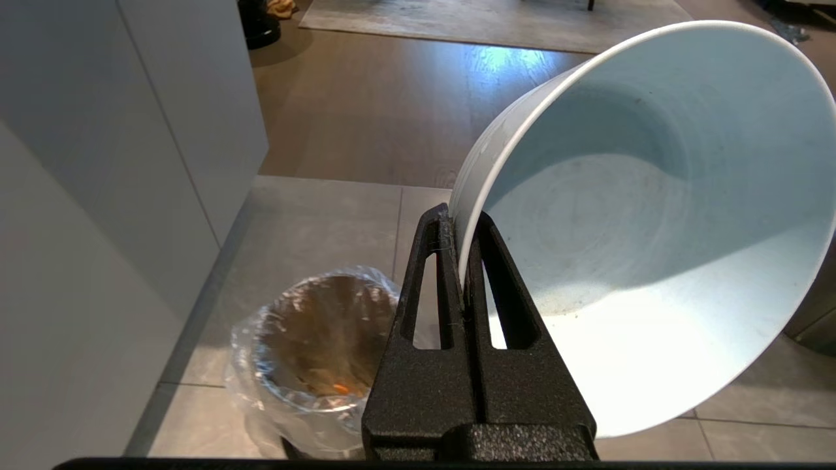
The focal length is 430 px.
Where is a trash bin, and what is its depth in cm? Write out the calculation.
Pixel: (309, 343)
Endpoints: (287, 440), (324, 274)
Apparent size = √((324 - 287)² + (440 - 274)²) = 170 px
True size ≈ 21.6 cm
Depth = focal length × true size / apparent size = 430 × 21.6 / 170 = 54.6 cm
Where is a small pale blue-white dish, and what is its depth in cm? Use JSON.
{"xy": [648, 173], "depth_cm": 19.6}
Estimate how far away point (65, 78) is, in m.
0.447
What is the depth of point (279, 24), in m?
1.830
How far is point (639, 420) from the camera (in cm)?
17.0
